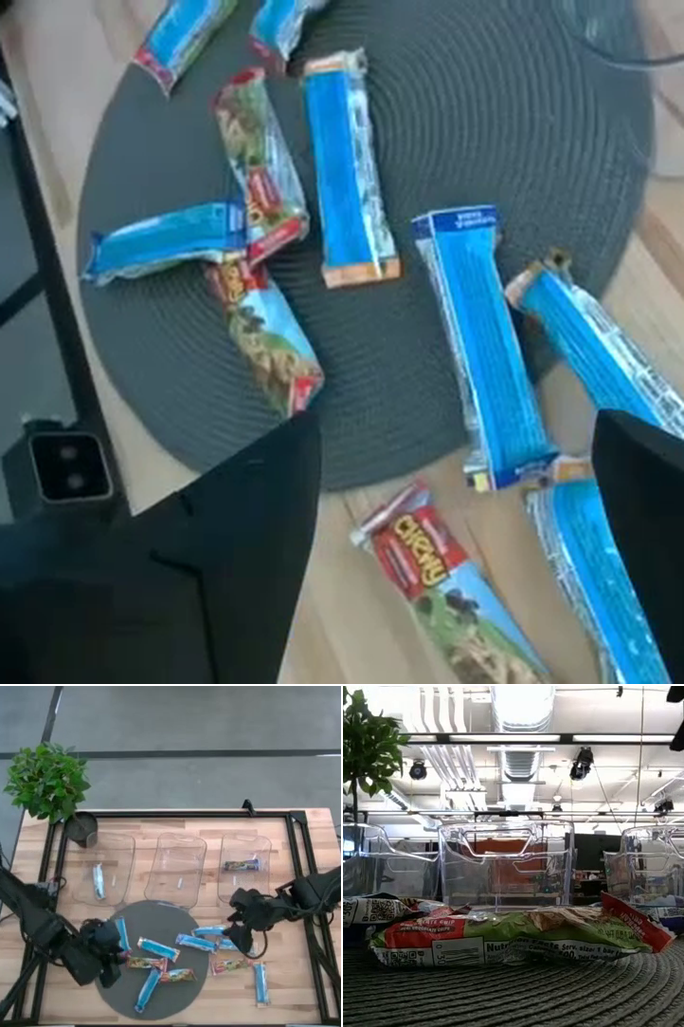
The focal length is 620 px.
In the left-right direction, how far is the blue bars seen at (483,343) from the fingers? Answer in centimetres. 2 to the right
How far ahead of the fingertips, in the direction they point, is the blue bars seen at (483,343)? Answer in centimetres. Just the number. 16
